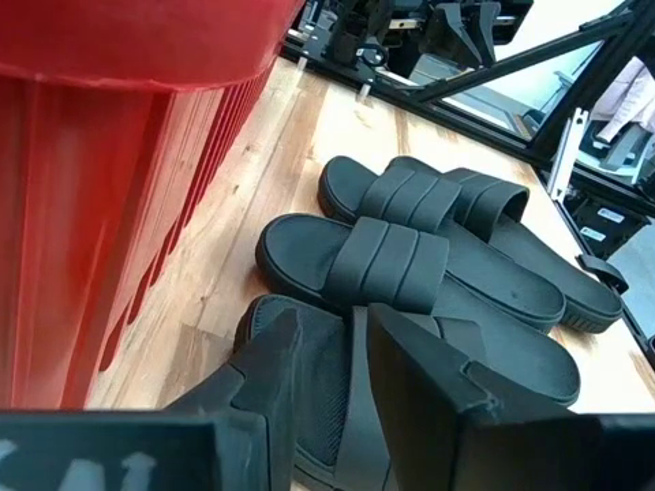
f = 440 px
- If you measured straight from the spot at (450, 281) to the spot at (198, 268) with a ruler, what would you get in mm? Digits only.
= 195
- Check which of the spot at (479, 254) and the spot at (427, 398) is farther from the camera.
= spot at (479, 254)
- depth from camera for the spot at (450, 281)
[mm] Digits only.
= 355
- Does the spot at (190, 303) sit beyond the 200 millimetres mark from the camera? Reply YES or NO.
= YES.
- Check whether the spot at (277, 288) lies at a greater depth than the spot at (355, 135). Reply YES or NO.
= NO.
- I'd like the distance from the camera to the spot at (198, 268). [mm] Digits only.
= 294
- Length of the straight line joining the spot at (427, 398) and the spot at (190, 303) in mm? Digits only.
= 224
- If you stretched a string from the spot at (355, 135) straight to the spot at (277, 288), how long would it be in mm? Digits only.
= 336
